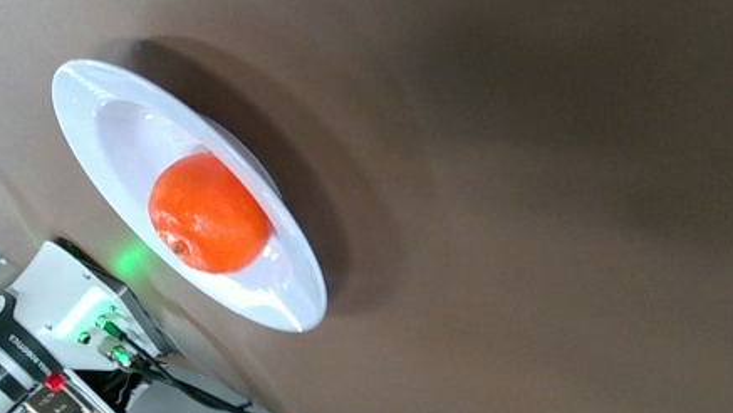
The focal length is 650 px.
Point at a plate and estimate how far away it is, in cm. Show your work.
Location: (111, 120)
Opposite edges: (59, 67), (322, 314)
Apparent size = √((322 - 59)² + (314 - 67)²) = 361 px
True size ≈ 21.2 cm
Distance = focal length · true size / apparent size = 650 · 21.2 / 361 = 38.2 cm
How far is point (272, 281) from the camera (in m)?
0.432
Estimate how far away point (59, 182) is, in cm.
68.8
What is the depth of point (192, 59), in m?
0.351
